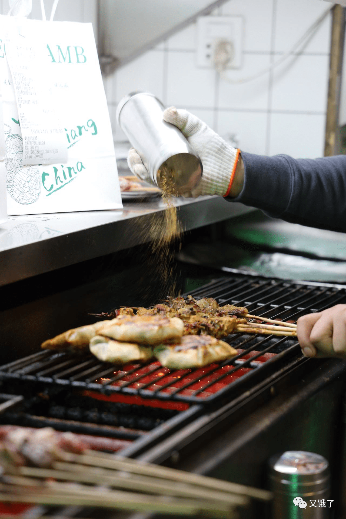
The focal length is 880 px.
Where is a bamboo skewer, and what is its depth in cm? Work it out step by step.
Pixel: (130, 482)
Opposite edges: (21, 468), (247, 501)
Span in the image = sqrt((247 - 21)**2 + (501 - 468)**2) = 228 px
Real span ~ 19.8 cm
Distance = focal length * real span / span in the image = 880 * 19.8 / 228 = 76.4 cm
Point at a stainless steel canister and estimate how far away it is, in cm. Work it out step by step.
Pixel: (159, 142)
Opposite edges: (126, 96), (190, 189)
Span in the image = sqrt((190 - 126)**2 + (189 - 96)**2) = 113 px
Real span ~ 15.2 cm
Distance = focal length * real span / span in the image = 880 * 15.2 / 113 = 118.4 cm
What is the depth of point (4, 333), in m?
1.080
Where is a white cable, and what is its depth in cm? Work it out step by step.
Pixel: (286, 54)
Opposite edges: (232, 83), (333, 6)
Span in the image = sqrt((333 - 232)**2 + (83 - 6)**2) = 127 px
Real span ~ 27.8 cm
Distance = focal length * real span / span in the image = 880 * 27.8 / 127 = 192.6 cm
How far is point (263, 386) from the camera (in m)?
0.961
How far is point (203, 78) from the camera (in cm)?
199.8
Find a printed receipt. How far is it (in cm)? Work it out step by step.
Pixel: (35, 105)
Opposite edges: (19, 34), (50, 163)
Span in the image = sqrt((50 - 19)**2 + (163 - 34)**2) = 133 px
Real span ~ 18.6 cm
Distance = focal length * real span / span in the image = 880 * 18.6 / 133 = 123.1 cm
